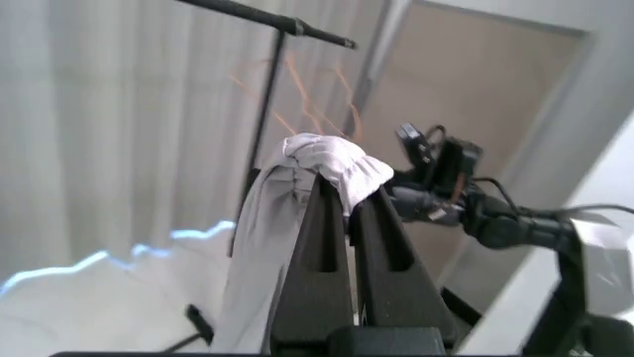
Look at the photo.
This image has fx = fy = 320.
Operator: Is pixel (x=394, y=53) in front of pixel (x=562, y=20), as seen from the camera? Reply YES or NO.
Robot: NO
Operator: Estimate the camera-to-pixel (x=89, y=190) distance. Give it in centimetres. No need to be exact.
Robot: 118 cm
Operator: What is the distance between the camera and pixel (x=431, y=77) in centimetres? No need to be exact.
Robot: 148 cm
